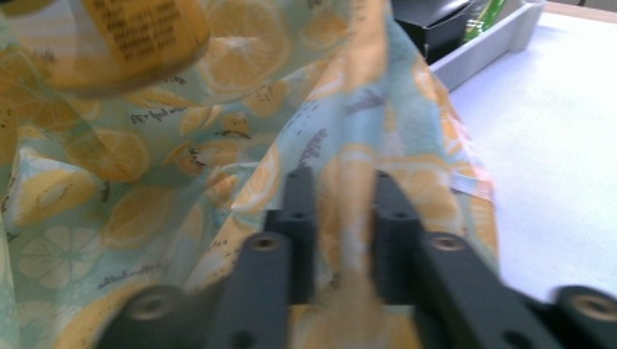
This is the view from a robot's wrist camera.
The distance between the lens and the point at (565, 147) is 7.4 inches.
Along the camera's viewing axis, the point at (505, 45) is 9.9 inches out.
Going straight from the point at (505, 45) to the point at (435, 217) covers 9.1 inches.
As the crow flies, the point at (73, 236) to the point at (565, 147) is 11.1 inches.
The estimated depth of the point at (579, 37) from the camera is 10.4 inches.
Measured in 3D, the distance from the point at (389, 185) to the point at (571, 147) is 6.7 inches.
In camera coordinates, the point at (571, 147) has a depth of 7.4 inches.
